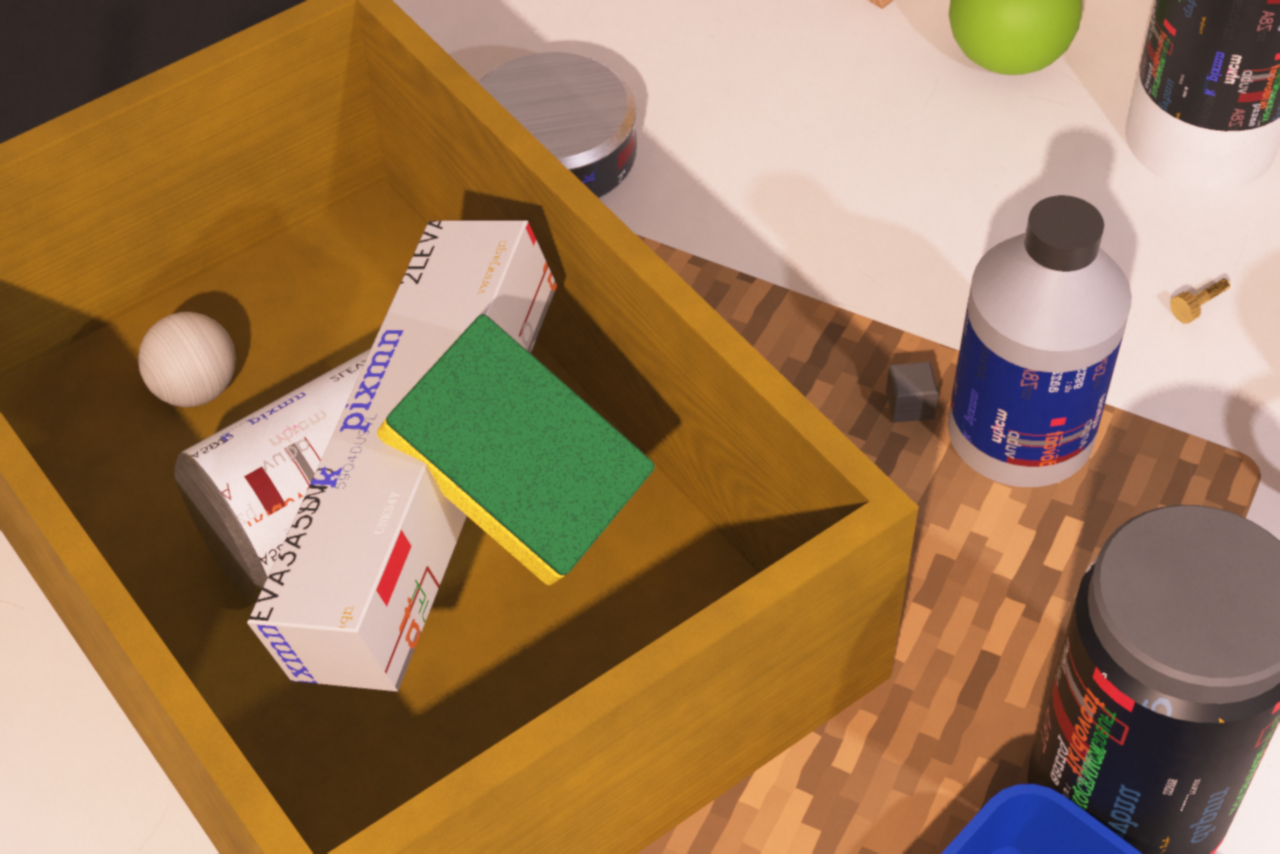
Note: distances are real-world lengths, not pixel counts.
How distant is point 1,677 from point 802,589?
346 millimetres

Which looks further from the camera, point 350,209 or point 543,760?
point 350,209

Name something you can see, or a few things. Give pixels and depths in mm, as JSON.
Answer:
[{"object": "block", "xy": [911, 392], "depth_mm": 890}, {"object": "jar", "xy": [1167, 679], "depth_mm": 657}]

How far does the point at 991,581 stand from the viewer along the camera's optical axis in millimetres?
851

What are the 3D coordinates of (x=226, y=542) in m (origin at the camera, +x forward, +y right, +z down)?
(0.809, -0.167, 0.047)

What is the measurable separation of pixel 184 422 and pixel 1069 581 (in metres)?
0.399

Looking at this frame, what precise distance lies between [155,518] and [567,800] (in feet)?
0.880

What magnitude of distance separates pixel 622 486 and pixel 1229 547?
0.719ft

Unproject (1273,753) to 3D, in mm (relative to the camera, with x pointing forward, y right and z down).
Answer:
(799, 253, 130)

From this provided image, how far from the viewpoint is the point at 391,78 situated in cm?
92.1

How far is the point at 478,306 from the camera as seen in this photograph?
78.4cm

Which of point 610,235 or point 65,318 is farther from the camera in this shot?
point 65,318

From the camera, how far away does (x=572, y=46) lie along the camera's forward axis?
1066mm

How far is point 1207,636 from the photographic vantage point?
66.2 cm

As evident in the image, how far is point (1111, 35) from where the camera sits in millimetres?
1065

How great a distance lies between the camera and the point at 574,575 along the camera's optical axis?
0.852 meters

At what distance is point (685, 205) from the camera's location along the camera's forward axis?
99.2 centimetres
